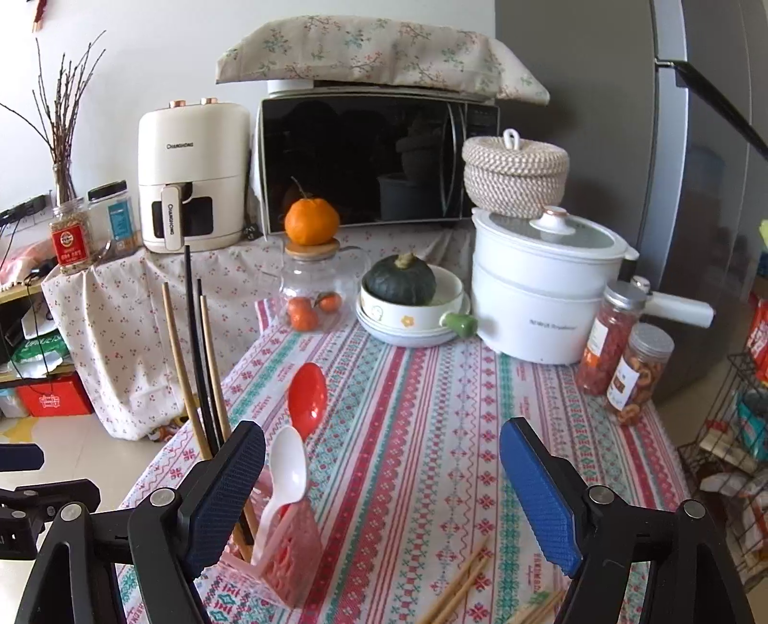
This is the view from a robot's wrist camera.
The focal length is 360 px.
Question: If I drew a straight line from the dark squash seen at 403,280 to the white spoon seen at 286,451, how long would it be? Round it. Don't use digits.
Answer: thirty-four centimetres

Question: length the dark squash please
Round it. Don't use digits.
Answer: ten centimetres

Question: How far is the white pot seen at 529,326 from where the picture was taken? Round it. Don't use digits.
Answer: forty-four centimetres

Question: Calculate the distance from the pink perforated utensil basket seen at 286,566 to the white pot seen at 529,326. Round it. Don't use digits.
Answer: thirty-nine centimetres

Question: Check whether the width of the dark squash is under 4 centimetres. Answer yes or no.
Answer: no

